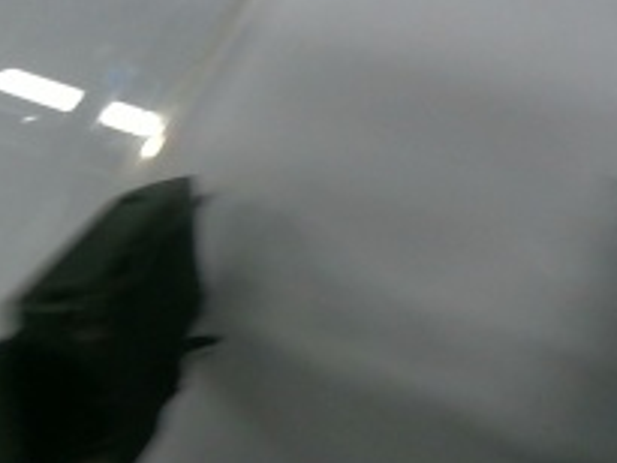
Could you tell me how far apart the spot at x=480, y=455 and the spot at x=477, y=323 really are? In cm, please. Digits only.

2.0

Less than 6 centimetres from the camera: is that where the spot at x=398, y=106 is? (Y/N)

N

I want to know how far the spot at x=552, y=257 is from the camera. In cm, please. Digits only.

10.7

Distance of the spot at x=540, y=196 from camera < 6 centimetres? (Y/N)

N

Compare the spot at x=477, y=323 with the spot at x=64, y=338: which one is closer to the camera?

spot at x=64, y=338

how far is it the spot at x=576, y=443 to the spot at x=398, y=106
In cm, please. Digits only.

6.3

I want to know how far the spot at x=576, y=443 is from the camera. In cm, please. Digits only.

9.8

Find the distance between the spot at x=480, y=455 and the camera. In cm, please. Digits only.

9.9

